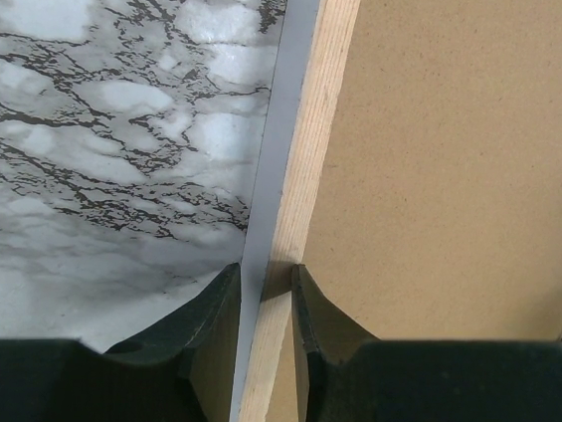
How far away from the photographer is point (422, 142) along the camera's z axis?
17.7 cm

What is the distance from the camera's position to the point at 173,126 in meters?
0.129

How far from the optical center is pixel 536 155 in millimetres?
220

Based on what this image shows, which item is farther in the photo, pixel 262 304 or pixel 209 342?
pixel 262 304

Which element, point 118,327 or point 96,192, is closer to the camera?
point 96,192

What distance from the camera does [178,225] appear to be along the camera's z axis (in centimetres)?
14.2

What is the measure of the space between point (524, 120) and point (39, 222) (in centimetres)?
22.6

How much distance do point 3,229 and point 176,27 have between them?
0.080 meters

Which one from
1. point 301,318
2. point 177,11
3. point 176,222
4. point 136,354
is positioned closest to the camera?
point 136,354

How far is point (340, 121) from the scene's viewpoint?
0.501ft

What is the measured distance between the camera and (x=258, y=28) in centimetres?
13.0

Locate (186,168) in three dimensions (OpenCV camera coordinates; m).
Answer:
(-0.033, -0.015, 0.135)

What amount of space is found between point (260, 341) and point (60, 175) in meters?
0.096

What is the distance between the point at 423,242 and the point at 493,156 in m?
0.058

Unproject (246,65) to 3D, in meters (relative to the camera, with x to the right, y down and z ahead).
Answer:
(-0.012, -0.049, 0.133)

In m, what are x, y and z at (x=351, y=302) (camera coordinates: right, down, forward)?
(0.035, 0.046, 0.194)

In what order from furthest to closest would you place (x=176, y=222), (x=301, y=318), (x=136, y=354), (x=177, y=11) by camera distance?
(x=176, y=222) > (x=177, y=11) > (x=301, y=318) > (x=136, y=354)

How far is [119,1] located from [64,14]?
1.5 cm

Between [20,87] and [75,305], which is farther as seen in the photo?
[75,305]

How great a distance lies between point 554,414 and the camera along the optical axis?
2.9 cm

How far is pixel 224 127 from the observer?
0.137 meters

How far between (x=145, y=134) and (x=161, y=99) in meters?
0.012

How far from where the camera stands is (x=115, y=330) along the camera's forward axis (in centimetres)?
14.4
